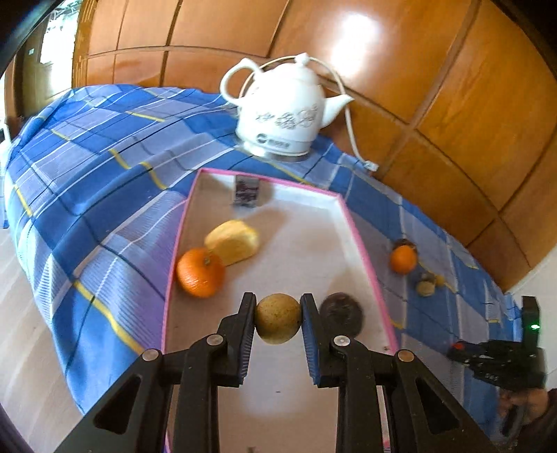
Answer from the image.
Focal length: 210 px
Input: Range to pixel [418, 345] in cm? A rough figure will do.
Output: 21 centimeters
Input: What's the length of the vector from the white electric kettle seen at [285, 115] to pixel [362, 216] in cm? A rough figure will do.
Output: 20 centimeters
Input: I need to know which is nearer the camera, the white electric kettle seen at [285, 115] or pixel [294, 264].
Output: pixel [294, 264]
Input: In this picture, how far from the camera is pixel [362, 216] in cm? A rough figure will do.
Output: 33 centimeters
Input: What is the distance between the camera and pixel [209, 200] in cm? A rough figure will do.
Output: 24 centimeters
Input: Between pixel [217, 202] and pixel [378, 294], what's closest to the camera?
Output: pixel [378, 294]
